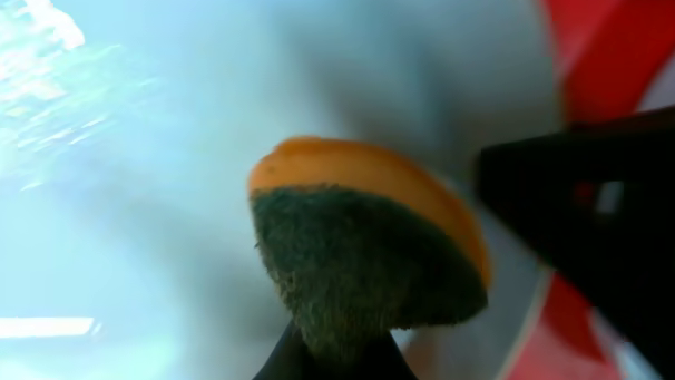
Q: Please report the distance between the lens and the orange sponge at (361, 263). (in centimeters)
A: 6.9 cm
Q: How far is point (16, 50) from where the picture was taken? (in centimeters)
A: 6.9 cm
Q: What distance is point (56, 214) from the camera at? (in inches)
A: 3.1 in
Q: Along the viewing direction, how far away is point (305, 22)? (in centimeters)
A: 8.0 cm
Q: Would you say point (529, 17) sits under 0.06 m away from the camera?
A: Nope
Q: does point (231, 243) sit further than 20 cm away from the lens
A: Nope
